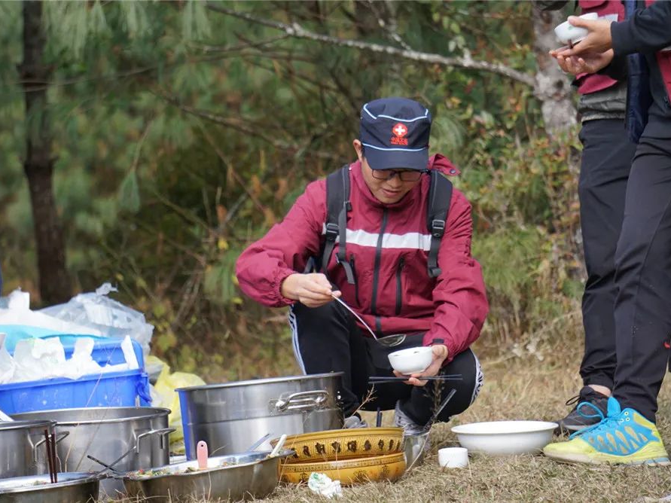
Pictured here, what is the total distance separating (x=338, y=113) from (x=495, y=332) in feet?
8.49

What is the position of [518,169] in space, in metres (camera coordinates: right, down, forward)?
(1.02, -0.46, 11.90)

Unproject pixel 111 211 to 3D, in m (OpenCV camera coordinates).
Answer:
(-1.71, -0.31, 16.28)

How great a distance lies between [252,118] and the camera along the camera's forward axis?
15540mm

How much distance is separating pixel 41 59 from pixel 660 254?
9062mm

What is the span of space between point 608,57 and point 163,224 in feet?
34.7

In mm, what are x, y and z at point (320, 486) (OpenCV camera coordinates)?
(-41, 643, 5852)

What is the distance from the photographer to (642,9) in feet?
18.8

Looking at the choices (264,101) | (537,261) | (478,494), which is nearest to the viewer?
(478,494)

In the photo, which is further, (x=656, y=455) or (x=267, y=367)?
(x=267, y=367)

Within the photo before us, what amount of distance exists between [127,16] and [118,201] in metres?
2.86

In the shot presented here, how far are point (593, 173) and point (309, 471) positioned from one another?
1757mm

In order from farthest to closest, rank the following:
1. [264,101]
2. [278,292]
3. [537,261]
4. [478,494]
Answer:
[264,101]
[537,261]
[278,292]
[478,494]

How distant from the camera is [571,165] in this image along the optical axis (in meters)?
11.5

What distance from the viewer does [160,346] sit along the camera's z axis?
1416 cm

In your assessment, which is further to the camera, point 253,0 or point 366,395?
point 253,0

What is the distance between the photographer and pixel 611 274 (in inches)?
286

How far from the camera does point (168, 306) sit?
15.0 meters

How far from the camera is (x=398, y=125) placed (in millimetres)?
6961

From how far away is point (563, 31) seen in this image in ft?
19.8

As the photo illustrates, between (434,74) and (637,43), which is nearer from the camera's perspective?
(637,43)

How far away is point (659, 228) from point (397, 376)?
118 cm

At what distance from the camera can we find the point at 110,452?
6403mm
